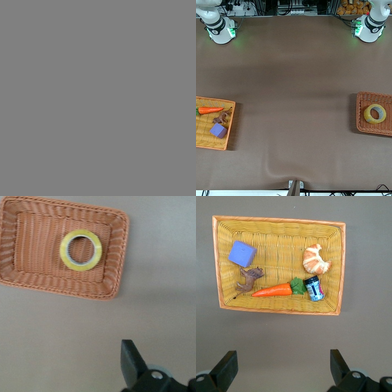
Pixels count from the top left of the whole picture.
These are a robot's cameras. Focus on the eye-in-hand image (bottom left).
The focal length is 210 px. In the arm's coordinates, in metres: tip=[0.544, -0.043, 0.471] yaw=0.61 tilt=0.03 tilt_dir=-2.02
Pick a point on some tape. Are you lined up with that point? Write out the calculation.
Tape: pixel (81, 265)
Where the gripper would land: (73, 275)
Offset right in the image: about 0.023 m
Offset up in the image: about 0.034 m
Image right, in the arm's axes = (cos(yaw), sin(yaw)) = (cos(0.61), sin(0.61)) = (0.820, 0.573)
Image up, in the arm's axes = (-sin(yaw), cos(yaw)) = (-0.573, 0.820)
Move = offset right * image right + offset up * image up = 0.023 * (0.820, 0.573) + 0.034 * (-0.573, 0.820) = (-0.001, 0.041) m
Target = tip + move = (0.544, -0.043) + (-0.001, 0.041) = (0.543, -0.002) m
Length of the move = sqrt((-0.001)^2 + 0.041^2) = 0.041 m
Lined up (within 0.02 m)? 0.041 >= 0.02, so no
